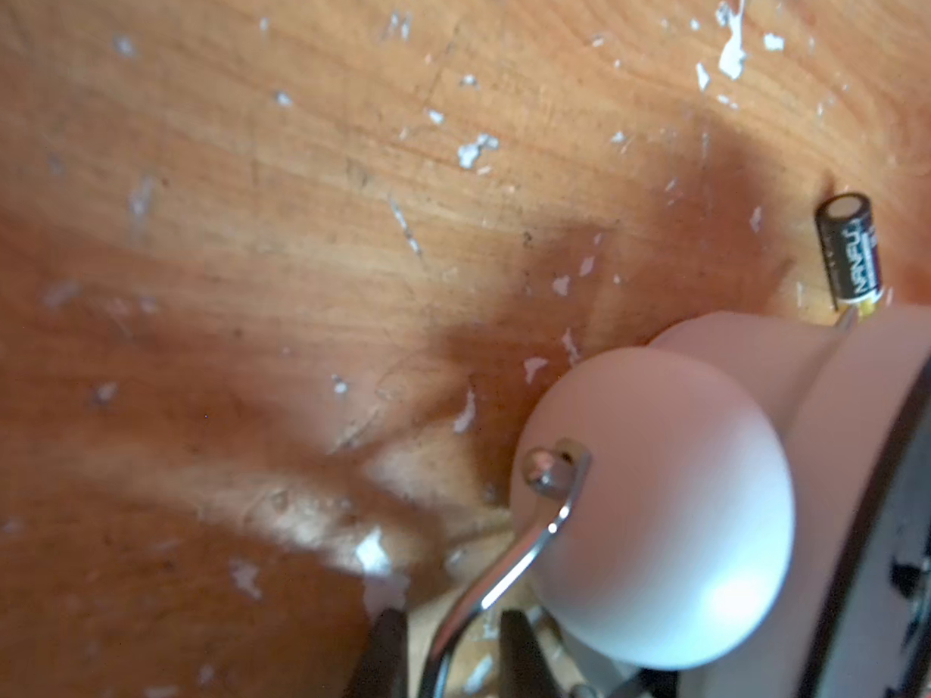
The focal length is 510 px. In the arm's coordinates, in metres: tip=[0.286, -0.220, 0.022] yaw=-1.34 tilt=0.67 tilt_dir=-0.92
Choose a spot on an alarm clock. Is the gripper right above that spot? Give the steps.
Alarm clock: at (656, 507)
Spot straight below the gripper: (434, 613)
Offset right in the image ≈ 0.017 m
Offset up in the image ≈ 0.032 m
Image right, in the arm's axes = (cos(yaw), sin(yaw)) = (cos(-1.34), sin(-1.34)) = (0.229, -0.973)
Image up, in the arm's axes = (-sin(yaw), cos(yaw)) = (0.973, 0.229)
Move = offset right × image right + offset up × image up = 0.017 × (0.229, -0.973) + 0.032 × (0.973, 0.229) = (0.035, -0.009) m
New position = tip + move = (0.286, -0.220) + (0.035, -0.009) = (0.321, -0.229) m
Length of the move = √(0.035² + (-0.009)²) = 0.036 m
Lined up (within 0.02 m)? 0.036 ≥ 0.02, so no
